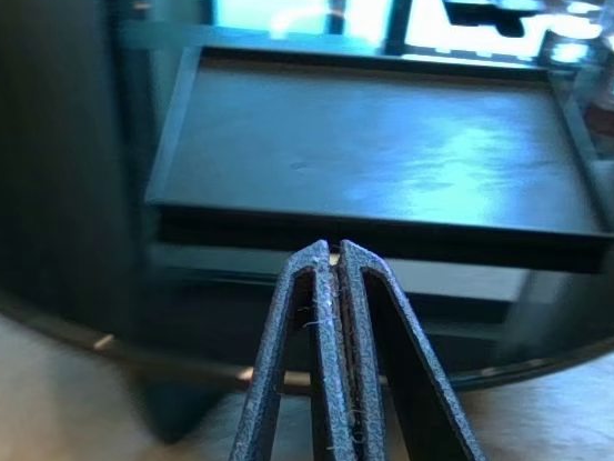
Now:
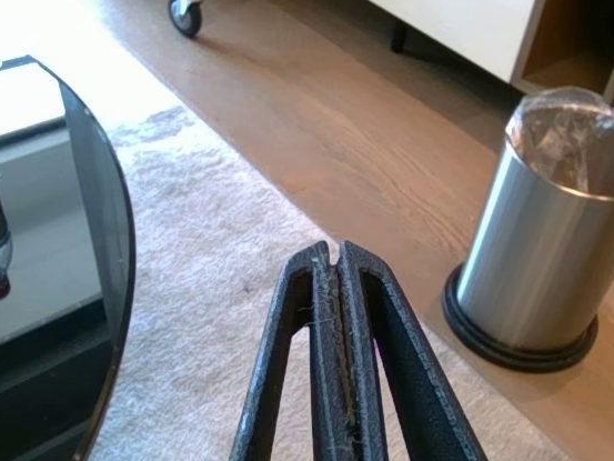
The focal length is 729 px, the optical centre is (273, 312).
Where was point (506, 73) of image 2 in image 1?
hidden
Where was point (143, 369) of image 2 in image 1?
hidden
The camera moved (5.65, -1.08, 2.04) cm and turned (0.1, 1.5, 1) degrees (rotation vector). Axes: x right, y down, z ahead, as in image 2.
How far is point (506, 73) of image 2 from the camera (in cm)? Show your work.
In image 1: hidden, so can't triangulate
Depth ≈ 135.5 cm
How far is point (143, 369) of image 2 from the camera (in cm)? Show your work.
In image 1: hidden, so can't triangulate
Depth ≈ 100.1 cm
